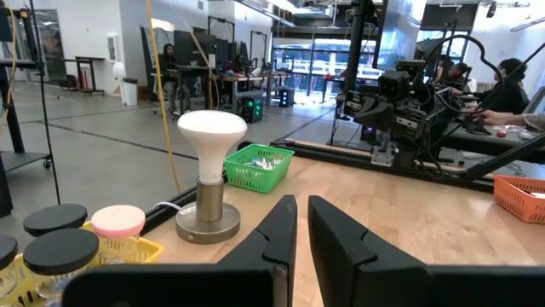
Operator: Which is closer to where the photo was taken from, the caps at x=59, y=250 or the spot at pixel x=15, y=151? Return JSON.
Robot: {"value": "caps at x=59, y=250"}
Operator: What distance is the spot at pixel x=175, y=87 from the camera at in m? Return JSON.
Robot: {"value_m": 4.30}
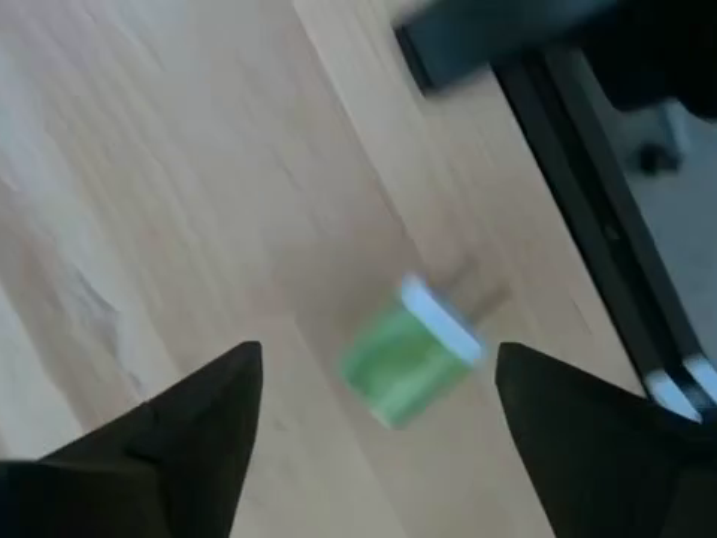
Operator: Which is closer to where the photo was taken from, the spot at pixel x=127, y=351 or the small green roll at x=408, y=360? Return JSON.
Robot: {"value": "small green roll at x=408, y=360"}
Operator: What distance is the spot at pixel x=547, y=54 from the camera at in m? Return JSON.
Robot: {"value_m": 0.13}
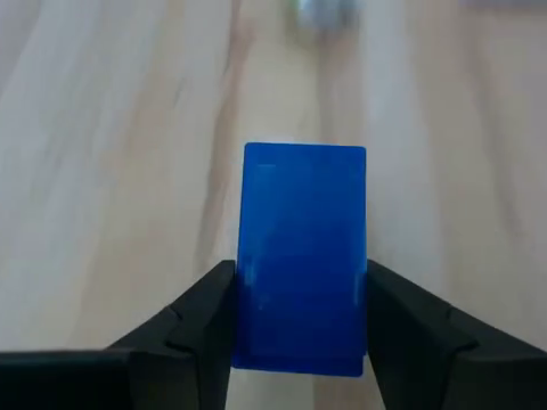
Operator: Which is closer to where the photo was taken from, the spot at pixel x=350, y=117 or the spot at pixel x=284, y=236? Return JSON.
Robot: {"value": "spot at pixel x=284, y=236"}
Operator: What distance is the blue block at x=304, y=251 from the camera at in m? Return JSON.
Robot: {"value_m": 0.09}
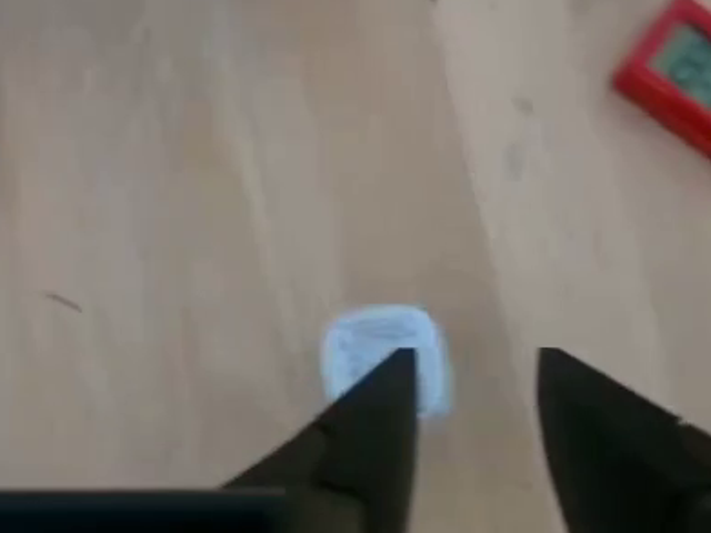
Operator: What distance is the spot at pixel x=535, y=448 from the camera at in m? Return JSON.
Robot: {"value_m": 0.17}
